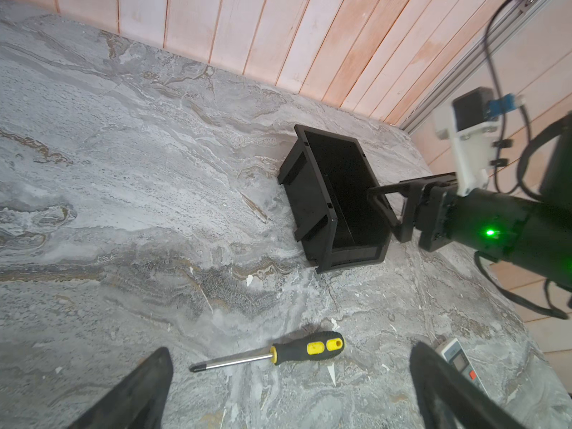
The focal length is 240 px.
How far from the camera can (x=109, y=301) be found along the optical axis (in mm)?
203

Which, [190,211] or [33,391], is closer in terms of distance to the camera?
[33,391]

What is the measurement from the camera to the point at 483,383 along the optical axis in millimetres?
355

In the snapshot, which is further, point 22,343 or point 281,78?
point 281,78

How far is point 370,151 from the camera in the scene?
0.554 m

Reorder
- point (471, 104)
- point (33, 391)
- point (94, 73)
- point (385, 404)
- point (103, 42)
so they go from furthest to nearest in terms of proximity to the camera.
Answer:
point (103, 42) > point (94, 73) > point (385, 404) > point (471, 104) > point (33, 391)

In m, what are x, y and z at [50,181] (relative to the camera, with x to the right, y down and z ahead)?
(-0.216, -0.029, 0.227)

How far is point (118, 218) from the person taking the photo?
23.8 centimetres

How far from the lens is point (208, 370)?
0.210 meters

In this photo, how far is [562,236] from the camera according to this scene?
16.9 centimetres

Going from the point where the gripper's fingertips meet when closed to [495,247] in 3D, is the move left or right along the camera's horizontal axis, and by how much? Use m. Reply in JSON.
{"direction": "right", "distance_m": 0.180}

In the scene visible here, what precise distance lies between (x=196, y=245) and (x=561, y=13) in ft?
2.651

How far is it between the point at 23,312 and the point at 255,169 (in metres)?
0.262

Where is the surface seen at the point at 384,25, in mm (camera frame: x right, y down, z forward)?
(200, -358, 485)

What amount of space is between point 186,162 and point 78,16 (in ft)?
0.880

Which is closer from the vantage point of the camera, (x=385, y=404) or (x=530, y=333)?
(x=385, y=404)

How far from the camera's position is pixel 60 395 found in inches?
6.50

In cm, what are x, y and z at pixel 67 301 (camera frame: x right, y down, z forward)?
(-17.0, 6.4, 19.1)

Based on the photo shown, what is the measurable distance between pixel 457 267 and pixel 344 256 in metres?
0.334

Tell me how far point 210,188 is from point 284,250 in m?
0.117

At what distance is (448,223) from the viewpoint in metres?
0.232

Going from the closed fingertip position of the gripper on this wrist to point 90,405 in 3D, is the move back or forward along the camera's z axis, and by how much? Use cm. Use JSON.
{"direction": "forward", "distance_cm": 7.4}

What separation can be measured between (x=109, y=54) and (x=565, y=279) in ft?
1.769

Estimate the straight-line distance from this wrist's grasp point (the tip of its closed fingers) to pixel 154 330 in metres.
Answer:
0.166

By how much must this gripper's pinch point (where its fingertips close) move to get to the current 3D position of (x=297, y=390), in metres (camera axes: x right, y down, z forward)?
(0.008, 0.111, 0.139)

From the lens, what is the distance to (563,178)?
0.529 feet

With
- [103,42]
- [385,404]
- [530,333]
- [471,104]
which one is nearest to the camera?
[471,104]
